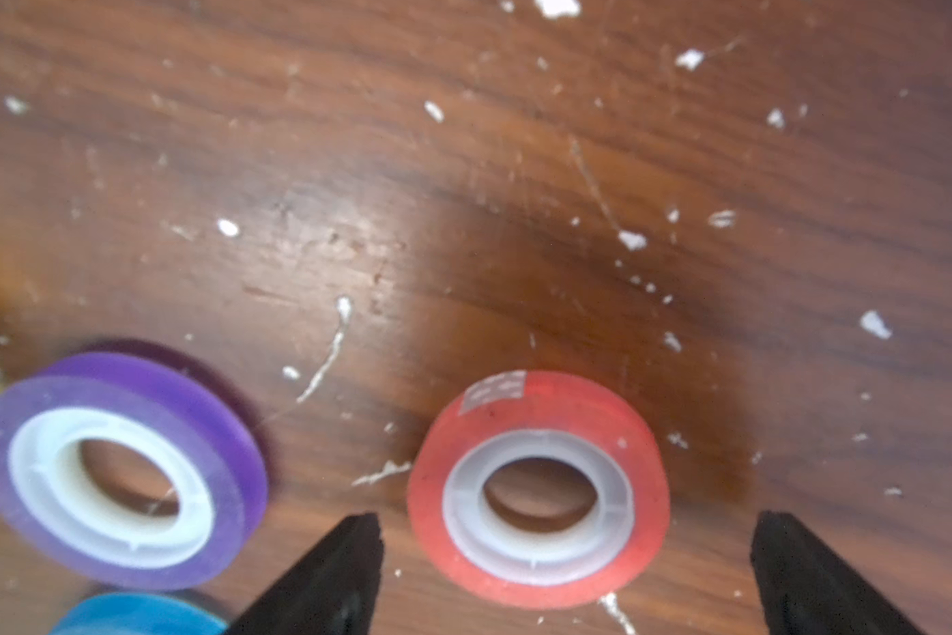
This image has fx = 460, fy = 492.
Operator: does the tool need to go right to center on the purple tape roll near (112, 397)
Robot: no
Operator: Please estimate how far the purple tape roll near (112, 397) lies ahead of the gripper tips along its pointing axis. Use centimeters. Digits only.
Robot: 0.8
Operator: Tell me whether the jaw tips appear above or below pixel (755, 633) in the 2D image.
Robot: above
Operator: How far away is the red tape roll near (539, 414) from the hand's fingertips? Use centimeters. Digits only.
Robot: 2.7
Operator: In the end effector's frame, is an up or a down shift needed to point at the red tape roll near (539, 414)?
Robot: up
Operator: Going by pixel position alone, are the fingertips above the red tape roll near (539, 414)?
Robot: no
